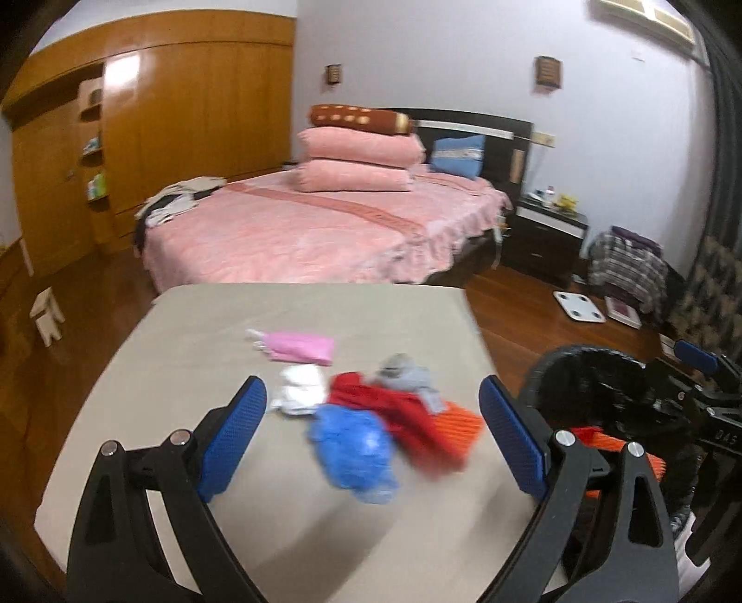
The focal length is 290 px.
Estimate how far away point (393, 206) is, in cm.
117.9
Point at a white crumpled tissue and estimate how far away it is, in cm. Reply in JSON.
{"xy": [302, 387], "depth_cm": 27.3}
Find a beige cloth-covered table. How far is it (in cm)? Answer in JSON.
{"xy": [195, 352], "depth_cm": 34.8}
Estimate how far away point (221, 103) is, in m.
2.198
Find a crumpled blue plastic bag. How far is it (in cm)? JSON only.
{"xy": [355, 448], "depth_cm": 22.2}
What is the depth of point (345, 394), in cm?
27.3
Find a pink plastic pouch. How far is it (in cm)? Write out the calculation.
Pixel: (302, 347)
Endpoints: (288, 362), (291, 333)
Apparent span = √((291 - 288)² + (362 - 333)²) = 29 px
Real span ≈ 3.7 cm
Distance = focal length × real span / apparent span = 290 × 3.7 / 29 = 37.0 cm
